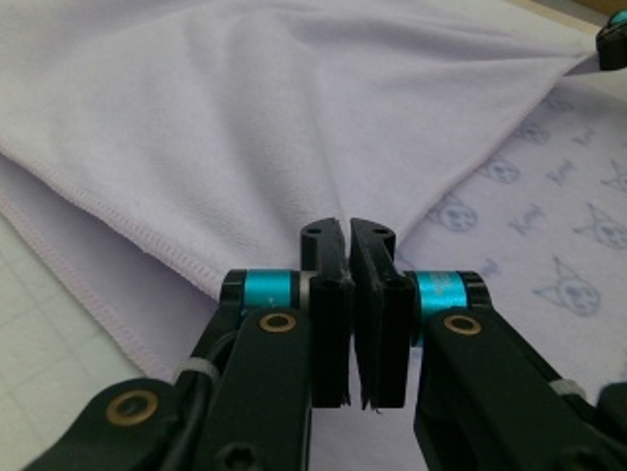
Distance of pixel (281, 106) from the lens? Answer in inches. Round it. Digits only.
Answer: 8
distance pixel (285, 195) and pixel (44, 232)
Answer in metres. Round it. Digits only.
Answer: 0.10
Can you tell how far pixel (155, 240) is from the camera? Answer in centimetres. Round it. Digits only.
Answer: 15
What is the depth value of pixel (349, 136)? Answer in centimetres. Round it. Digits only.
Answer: 23
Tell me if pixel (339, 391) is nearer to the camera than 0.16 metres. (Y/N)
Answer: Y.
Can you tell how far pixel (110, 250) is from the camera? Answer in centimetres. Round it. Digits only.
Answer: 17
